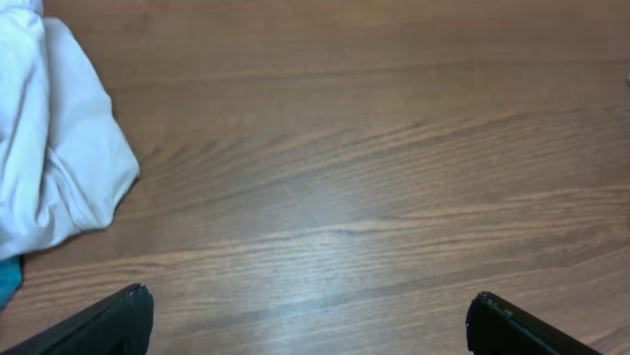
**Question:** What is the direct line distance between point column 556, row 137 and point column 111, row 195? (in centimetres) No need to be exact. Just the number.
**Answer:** 56

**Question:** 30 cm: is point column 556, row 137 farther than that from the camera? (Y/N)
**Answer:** Y

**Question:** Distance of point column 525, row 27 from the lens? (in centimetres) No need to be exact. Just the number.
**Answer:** 58

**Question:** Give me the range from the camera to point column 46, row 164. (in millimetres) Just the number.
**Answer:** 321

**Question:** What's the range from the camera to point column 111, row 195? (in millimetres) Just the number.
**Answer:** 342

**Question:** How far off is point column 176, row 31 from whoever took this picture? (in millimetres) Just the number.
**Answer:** 463

